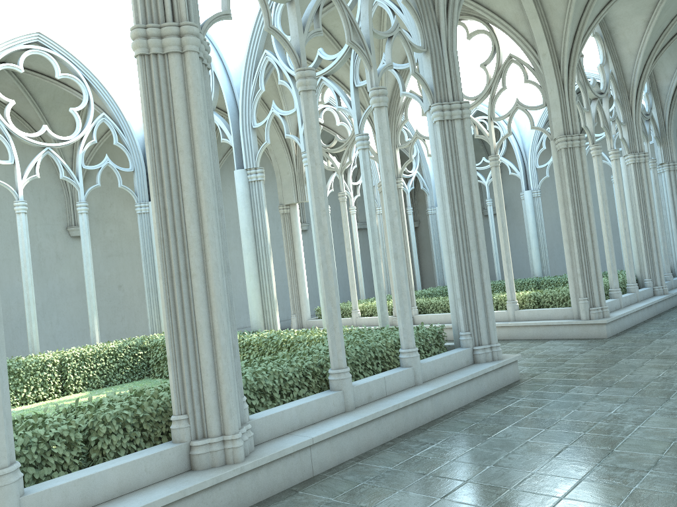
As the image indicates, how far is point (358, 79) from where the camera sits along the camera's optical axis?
31.6ft

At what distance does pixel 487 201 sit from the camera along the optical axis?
22435mm

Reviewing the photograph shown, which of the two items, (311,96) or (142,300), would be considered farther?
(142,300)

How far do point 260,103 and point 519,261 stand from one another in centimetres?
1479

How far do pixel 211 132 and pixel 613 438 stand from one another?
464 centimetres

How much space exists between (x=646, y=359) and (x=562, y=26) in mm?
6624

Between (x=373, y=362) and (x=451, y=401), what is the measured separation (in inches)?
41.8

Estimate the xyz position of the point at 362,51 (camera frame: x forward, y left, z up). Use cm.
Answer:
(727, -30, 251)

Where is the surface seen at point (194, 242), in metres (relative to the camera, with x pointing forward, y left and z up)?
(4.88, 1.20, 0.09)

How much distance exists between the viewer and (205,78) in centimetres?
526

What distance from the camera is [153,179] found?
4.88 m

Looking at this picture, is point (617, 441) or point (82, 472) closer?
point (82, 472)

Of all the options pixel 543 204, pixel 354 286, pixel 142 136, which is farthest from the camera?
pixel 543 204

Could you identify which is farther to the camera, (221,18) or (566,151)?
(566,151)

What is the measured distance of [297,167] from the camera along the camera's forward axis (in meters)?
17.2

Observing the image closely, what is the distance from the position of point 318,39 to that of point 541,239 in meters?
11.4

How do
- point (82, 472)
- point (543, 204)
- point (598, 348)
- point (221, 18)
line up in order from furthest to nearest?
point (543, 204) > point (598, 348) > point (221, 18) > point (82, 472)

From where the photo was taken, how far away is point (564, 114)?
1184 centimetres

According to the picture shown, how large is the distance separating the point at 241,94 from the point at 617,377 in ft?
26.8

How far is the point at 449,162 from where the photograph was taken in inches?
328

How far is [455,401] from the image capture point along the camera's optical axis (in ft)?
23.6

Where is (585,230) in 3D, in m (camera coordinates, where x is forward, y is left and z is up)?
(11.71, -4.93, 0.47)

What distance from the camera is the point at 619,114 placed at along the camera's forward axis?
15.3m
